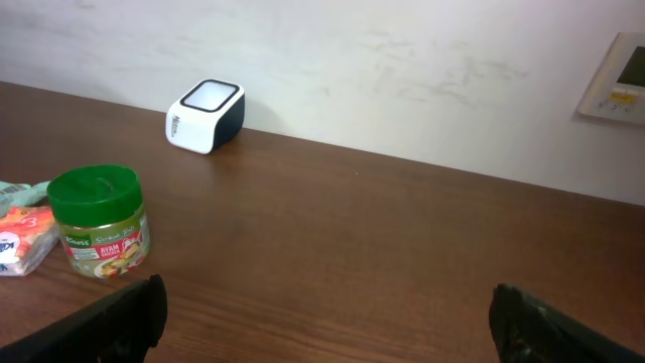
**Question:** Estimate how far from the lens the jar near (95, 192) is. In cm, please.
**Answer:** 27 centimeters.

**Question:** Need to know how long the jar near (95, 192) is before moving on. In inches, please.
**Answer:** 4 inches.

